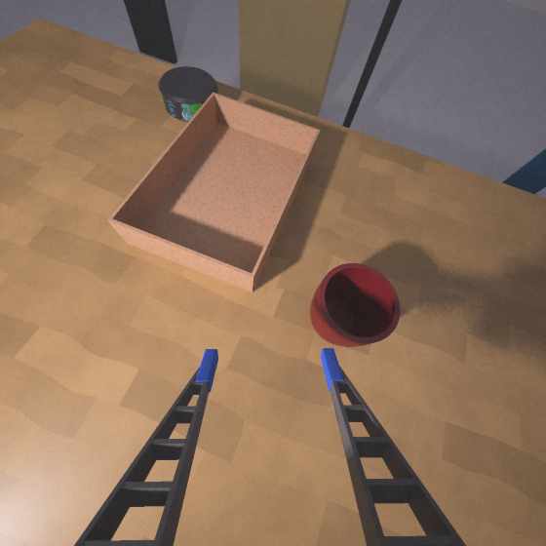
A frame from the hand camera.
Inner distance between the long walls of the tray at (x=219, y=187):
15.2 cm
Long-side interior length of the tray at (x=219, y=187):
23.0 cm
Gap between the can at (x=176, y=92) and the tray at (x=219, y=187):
1.1 cm
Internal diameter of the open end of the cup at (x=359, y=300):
6.3 cm
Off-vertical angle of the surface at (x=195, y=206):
90 deg
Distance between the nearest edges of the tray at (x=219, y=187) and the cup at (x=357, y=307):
6.1 cm
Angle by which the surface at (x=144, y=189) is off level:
90 deg
